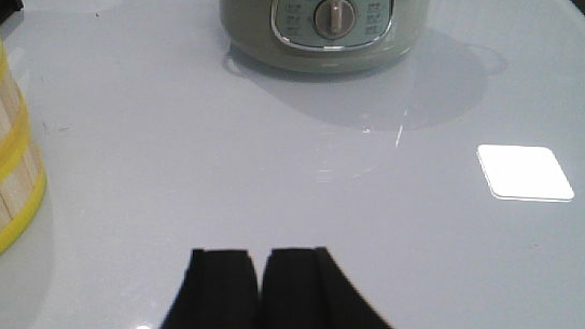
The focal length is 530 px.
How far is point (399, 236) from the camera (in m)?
0.403
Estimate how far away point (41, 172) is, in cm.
45.6
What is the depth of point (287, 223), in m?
0.418
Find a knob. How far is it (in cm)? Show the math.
Pixel: (335, 14)
Opposite edges: (315, 17), (354, 17)
Span in pixels = 354 - 315 = 39 px
True span ≈ 3.9 cm
Depth = focal length × true span / span in pixels = 530 × 3.9 / 39 = 53.0 cm
